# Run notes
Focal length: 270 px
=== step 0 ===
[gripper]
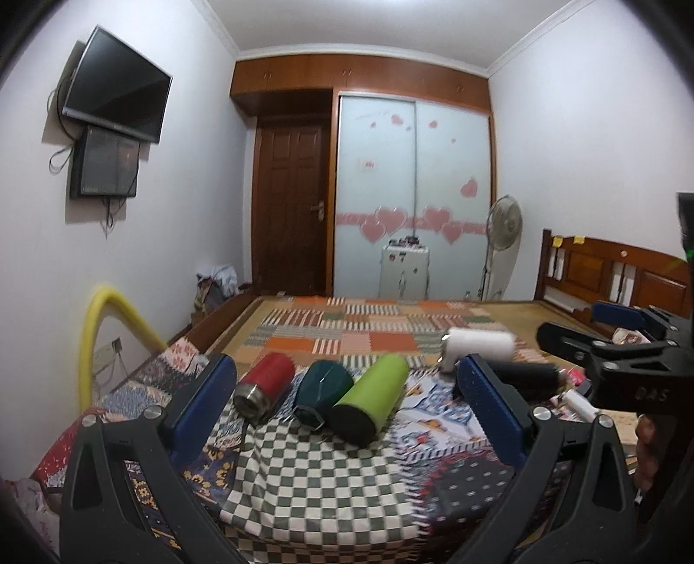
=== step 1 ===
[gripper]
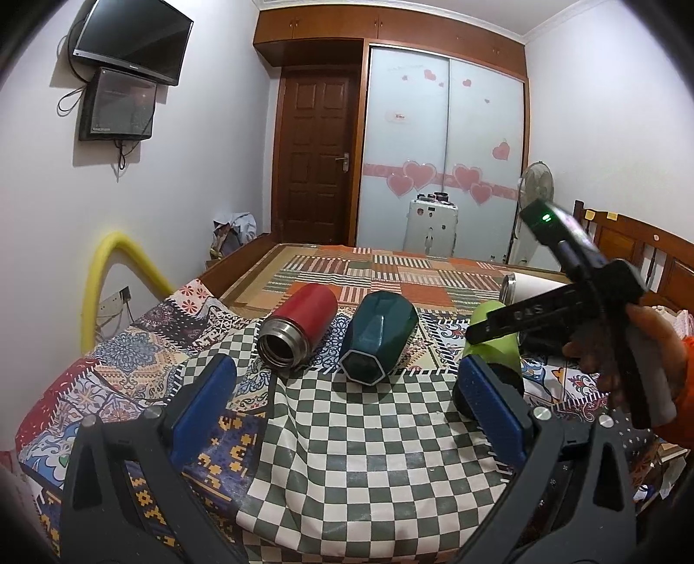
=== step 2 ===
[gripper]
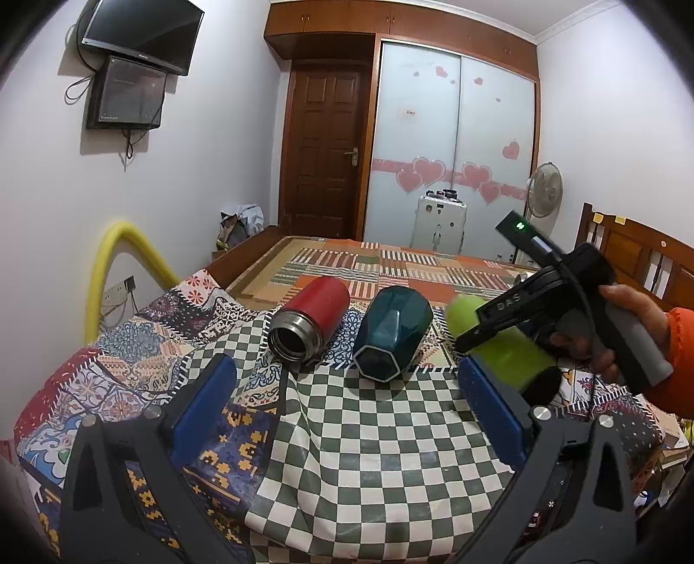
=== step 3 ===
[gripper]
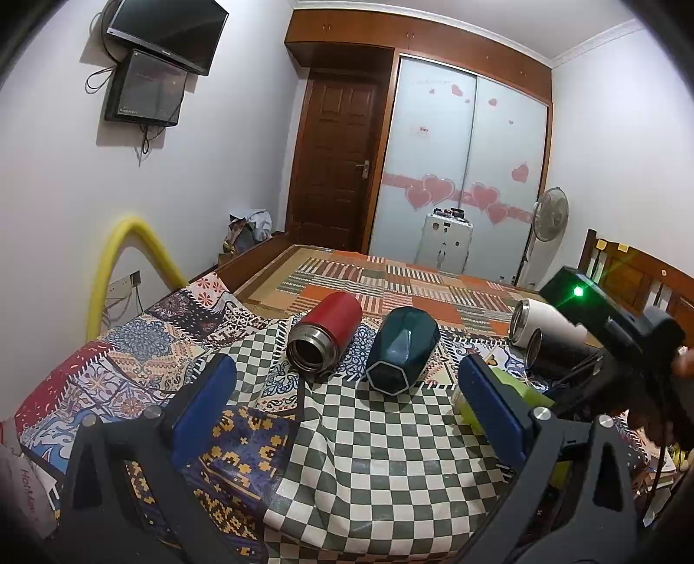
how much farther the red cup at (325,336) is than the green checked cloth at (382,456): 0.08m.
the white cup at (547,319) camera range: 0.32m.
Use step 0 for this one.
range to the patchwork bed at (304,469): 0.24m.
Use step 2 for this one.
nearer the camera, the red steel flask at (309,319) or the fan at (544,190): The red steel flask.
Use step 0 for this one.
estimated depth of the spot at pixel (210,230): 2.00m.
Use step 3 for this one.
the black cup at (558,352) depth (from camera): 0.27m.
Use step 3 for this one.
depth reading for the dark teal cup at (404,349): 0.24m.
